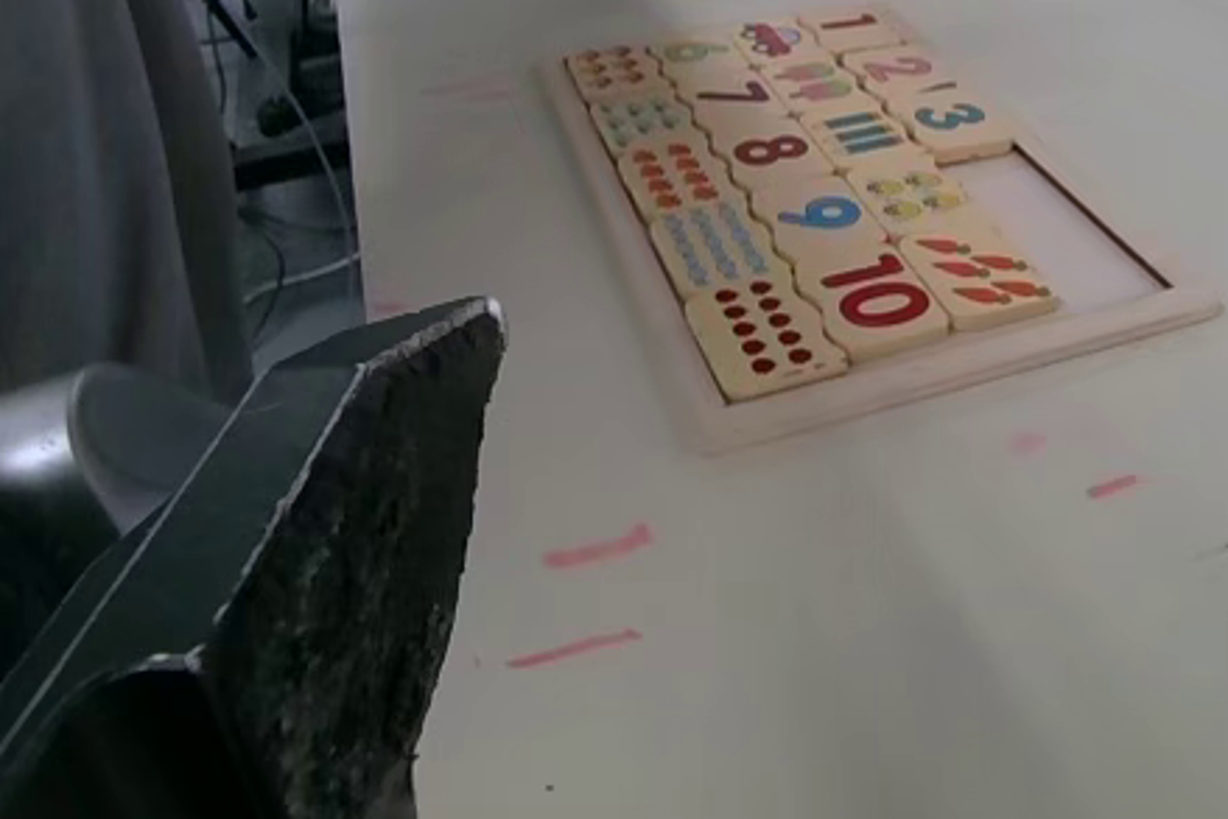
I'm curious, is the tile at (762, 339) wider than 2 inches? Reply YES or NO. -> NO.
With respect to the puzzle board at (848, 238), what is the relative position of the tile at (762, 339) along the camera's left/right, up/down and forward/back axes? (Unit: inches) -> 0.9 inches to the left; 0.9 inches down; 1.3 inches back.
